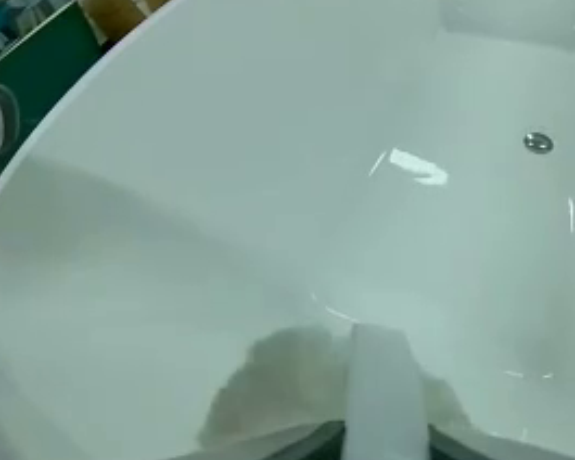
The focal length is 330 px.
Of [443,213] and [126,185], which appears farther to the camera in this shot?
[443,213]

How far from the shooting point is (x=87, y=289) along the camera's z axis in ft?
1.109

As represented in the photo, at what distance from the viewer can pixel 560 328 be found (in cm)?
37.8

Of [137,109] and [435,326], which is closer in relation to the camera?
[137,109]

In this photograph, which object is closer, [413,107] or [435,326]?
[435,326]

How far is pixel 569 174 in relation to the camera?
500mm

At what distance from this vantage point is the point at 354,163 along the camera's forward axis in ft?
2.250

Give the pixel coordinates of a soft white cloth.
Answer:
(270, 385)

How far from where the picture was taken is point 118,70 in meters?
0.327

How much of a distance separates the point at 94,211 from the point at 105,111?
0.099m

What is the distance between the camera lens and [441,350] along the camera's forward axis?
0.446 m

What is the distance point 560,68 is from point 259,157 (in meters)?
0.849

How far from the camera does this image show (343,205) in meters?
0.652

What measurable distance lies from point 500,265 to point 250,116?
1.527ft

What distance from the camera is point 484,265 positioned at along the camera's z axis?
48.6 cm

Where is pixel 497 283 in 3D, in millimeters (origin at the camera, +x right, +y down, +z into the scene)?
(343, 85, 461)

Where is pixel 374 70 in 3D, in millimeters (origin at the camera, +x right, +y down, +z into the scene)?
(180, -367, 698)

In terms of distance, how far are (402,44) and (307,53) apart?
409 millimetres
